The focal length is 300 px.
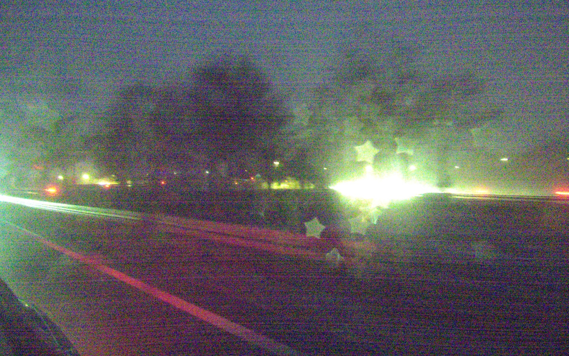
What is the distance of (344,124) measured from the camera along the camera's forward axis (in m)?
34.9

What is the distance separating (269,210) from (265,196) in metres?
16.5

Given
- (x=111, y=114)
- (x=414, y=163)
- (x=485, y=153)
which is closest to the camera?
(x=111, y=114)

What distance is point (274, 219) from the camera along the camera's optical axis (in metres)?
12.0

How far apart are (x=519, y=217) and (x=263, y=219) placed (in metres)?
10.6

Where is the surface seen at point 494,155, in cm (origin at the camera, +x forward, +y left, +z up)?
(2602, -1883, 181)

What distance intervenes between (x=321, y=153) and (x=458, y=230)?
70.9 feet

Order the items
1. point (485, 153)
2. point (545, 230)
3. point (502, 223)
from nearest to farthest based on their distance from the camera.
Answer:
point (545, 230)
point (502, 223)
point (485, 153)

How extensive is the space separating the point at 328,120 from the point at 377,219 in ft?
71.8

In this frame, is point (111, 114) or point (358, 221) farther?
point (111, 114)

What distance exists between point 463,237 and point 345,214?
6489 mm

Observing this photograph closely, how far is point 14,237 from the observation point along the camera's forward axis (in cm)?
820

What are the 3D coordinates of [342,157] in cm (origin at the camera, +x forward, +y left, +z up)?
(3449, -729, 220)

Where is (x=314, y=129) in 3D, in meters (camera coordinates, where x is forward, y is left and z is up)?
(30.30, -3.49, 4.70)

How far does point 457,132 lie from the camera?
3092 centimetres

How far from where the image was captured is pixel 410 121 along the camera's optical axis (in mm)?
25037

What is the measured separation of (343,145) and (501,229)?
26.3 meters

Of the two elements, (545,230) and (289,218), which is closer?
(545,230)

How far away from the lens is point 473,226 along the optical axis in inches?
373

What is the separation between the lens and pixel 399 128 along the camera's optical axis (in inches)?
999

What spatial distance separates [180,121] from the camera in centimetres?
1349

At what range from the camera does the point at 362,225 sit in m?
10.4
